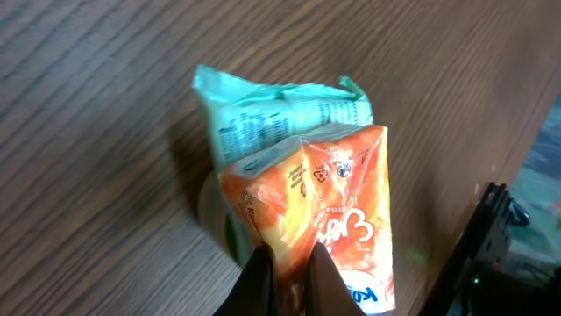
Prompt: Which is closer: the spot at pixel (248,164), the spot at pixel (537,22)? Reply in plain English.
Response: The spot at pixel (248,164), it seems.

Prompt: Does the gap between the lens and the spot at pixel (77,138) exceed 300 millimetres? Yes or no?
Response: No.

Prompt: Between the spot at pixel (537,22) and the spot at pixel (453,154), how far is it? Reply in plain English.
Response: The distance is about 303 millimetres.

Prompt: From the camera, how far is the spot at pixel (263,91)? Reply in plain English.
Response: Looks like 102 millimetres.

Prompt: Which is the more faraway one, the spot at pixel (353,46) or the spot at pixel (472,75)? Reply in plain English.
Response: My answer is the spot at pixel (472,75).

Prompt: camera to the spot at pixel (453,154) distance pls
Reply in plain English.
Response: Depth: 361 millimetres.

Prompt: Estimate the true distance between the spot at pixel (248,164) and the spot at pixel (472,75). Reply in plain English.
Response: That's roughly 399 millimetres.

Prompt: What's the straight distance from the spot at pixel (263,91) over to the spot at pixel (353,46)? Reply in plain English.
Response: I get 191 millimetres.

